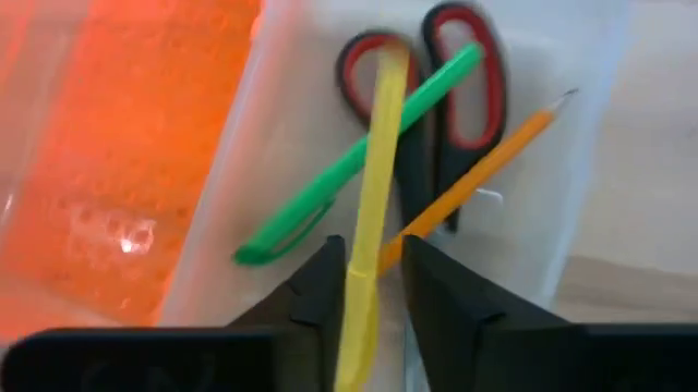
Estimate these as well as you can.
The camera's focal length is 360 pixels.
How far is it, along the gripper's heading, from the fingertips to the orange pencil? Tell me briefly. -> That'd be 0.047 metres.
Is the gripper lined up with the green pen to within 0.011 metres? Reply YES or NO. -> NO
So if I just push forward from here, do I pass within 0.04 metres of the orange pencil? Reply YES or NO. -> NO
